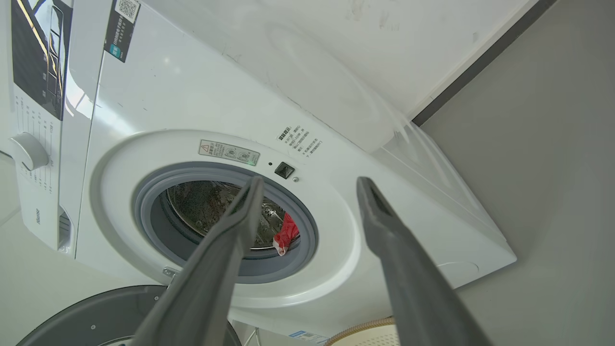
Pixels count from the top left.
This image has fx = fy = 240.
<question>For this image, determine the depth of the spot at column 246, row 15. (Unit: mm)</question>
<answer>393 mm</answer>
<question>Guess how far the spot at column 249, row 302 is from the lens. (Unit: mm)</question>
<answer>593 mm</answer>
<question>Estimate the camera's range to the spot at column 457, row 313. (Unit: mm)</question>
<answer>56 mm</answer>
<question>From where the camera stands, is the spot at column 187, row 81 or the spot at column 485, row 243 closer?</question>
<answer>The spot at column 187, row 81</answer>
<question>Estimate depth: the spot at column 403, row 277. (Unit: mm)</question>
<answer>69 mm</answer>
